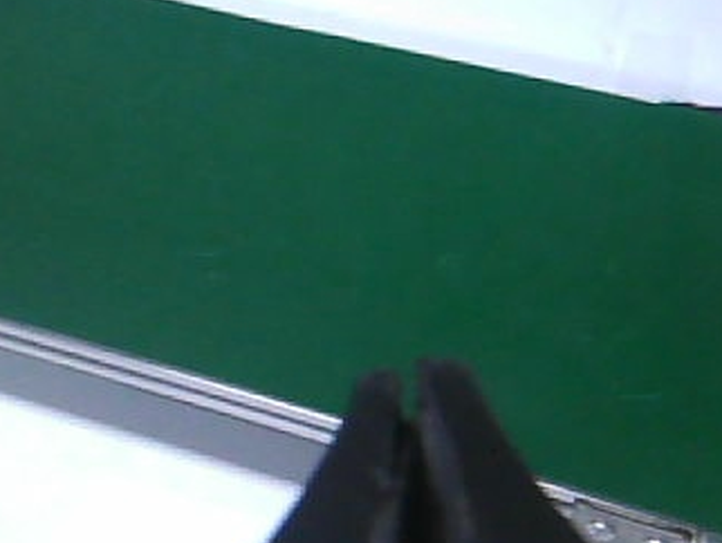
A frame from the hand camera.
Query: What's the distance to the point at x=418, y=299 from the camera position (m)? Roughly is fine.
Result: Roughly 0.35 meters.
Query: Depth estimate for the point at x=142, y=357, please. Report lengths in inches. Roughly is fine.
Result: The point at x=142, y=357 sits about 14 inches away.
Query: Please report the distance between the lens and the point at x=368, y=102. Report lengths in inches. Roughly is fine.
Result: It's about 16 inches away.
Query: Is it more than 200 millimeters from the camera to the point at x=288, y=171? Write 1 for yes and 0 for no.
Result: 1
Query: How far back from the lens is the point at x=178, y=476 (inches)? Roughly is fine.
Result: 16 inches or so.
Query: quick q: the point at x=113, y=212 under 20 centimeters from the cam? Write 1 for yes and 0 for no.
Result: 0
